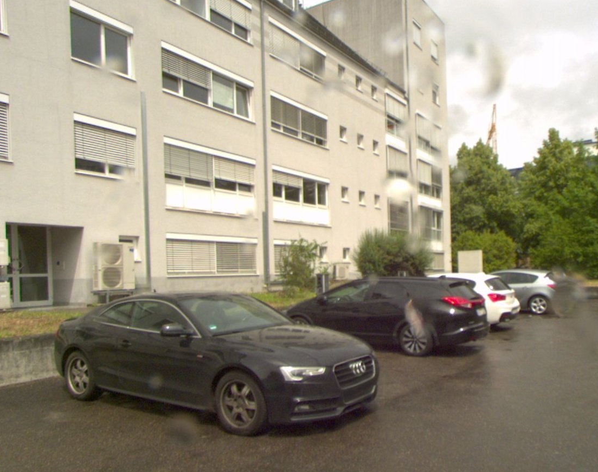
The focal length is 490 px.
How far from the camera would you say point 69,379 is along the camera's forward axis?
657 centimetres

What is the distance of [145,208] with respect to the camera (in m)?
15.9

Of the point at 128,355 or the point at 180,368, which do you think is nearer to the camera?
the point at 180,368

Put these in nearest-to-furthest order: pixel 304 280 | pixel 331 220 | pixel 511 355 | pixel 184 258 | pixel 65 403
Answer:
pixel 65 403 → pixel 511 355 → pixel 304 280 → pixel 184 258 → pixel 331 220

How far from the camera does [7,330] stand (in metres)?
9.69

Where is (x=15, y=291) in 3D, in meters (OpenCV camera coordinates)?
(-7.52, 1.58, 14.52)

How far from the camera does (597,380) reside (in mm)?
6539

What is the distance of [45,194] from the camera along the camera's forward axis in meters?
13.7

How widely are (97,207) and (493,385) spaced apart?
11.9 metres

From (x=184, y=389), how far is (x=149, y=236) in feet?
37.5

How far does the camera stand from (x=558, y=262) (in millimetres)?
27061

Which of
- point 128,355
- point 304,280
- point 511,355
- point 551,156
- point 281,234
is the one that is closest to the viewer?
point 128,355

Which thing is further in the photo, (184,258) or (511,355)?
(184,258)

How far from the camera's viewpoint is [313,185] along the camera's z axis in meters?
25.4

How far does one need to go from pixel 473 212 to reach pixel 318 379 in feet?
134

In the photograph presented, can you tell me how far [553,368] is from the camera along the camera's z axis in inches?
300

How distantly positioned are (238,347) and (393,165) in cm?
2541

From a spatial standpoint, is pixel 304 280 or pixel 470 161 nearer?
pixel 304 280

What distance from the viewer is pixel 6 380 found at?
7.45m

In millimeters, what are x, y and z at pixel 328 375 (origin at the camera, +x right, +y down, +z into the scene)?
(339, 1404, 4882)

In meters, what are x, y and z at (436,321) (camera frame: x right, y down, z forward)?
(2.48, 1.49, 8.33)

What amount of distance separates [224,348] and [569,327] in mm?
10909

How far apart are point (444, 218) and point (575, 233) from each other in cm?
1013
